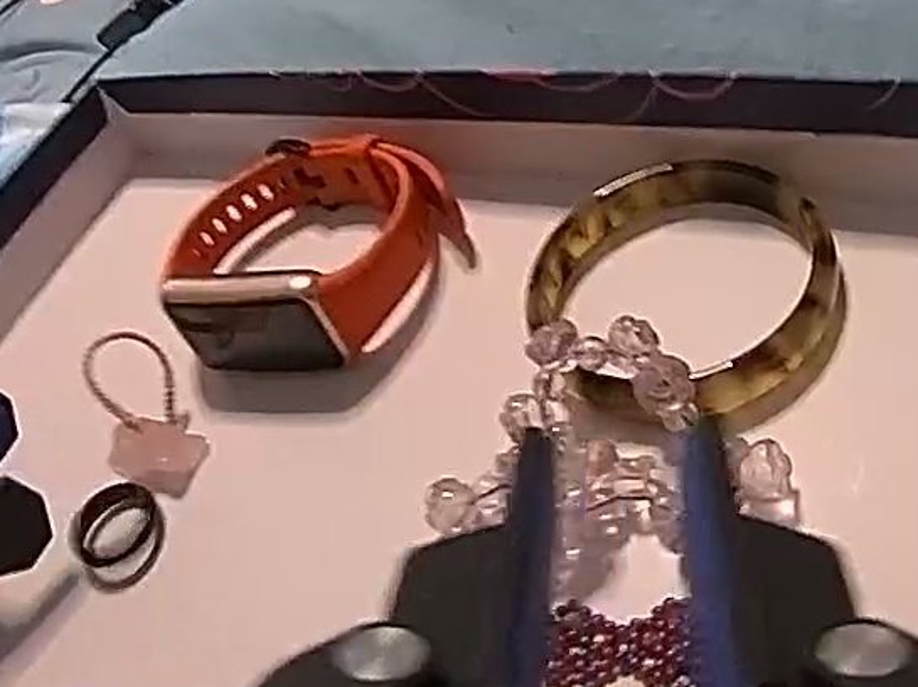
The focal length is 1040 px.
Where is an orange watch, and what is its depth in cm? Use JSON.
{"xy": [246, 319], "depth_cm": 20.7}
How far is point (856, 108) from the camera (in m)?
0.20
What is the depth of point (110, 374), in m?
0.23
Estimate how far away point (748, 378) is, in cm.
17.7
